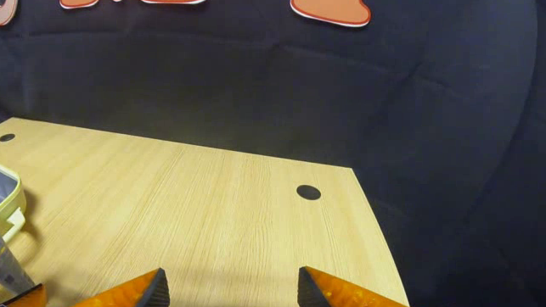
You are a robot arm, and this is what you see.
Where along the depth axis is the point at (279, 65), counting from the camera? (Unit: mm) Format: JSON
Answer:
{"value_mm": 542}
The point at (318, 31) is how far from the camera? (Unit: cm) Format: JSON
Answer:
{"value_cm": 49.5}
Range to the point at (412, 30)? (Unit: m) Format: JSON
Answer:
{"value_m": 0.481}
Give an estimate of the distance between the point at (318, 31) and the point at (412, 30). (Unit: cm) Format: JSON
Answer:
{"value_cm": 21.5}
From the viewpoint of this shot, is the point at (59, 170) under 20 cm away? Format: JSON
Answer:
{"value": false}
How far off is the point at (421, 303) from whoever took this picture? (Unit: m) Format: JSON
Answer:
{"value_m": 0.637}
